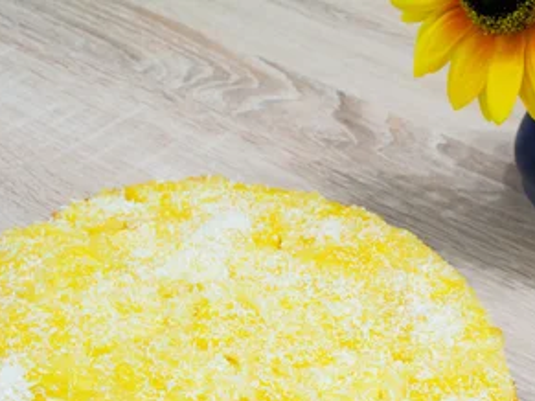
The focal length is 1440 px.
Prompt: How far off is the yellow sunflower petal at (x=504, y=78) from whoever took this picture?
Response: 67.4 cm or so.

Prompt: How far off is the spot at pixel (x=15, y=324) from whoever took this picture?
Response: 62.9 cm or so.

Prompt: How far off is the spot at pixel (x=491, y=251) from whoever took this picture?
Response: 79.1 cm or so.

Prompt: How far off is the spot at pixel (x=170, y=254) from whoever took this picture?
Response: 67.5 cm or so.

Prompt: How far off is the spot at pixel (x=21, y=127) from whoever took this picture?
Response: 84.5 cm or so.

